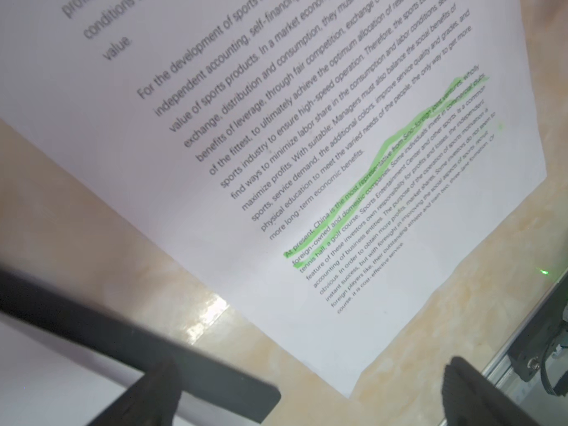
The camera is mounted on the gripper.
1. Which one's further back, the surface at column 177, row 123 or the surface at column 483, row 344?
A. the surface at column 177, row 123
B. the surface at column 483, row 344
B
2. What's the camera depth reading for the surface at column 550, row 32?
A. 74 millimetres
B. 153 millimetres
B
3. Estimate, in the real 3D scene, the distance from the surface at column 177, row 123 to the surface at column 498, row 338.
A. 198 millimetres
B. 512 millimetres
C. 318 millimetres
C
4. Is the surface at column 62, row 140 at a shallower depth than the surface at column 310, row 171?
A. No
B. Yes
B
